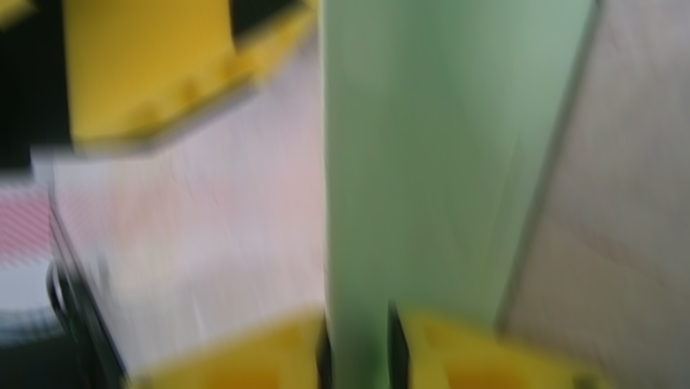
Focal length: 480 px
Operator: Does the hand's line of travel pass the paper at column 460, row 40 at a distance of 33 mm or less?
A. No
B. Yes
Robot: A. No
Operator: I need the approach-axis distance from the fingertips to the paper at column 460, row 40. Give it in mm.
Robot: 11 mm
